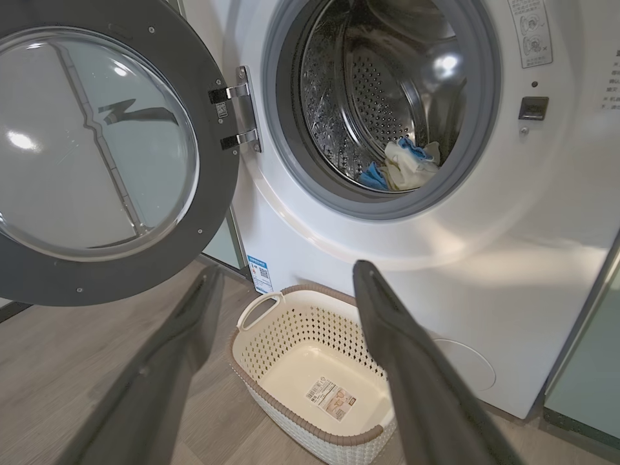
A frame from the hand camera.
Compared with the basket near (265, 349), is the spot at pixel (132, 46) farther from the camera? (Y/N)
N
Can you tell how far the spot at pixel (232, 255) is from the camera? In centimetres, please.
Around 80.4 centimetres
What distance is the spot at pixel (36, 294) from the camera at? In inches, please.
Around 15.8 inches
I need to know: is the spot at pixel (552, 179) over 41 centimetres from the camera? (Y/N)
N
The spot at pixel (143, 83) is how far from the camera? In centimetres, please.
Around 40.6 centimetres
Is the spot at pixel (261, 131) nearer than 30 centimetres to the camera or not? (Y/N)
N
